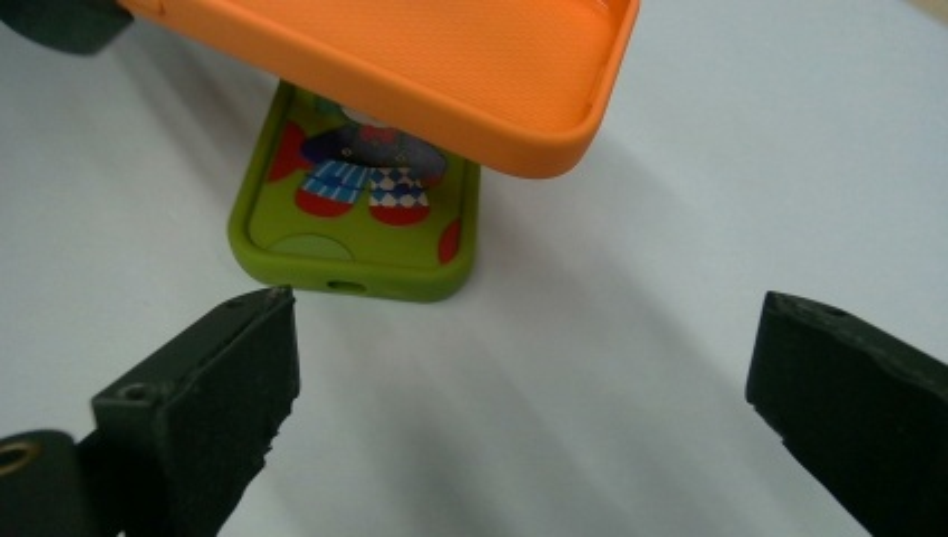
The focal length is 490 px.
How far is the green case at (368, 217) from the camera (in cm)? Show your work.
True size: about 7.8 cm
Endpoints: (246, 172), (474, 257)
Size in pixels = sqrt((474 - 246)^2 + (257 - 172)^2) = 243 px
Depth = focal length * true size / size in pixels = 490 * 7.8 / 243 = 15.7 cm
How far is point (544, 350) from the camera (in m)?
0.151
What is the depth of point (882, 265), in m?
0.182
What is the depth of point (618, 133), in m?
0.200
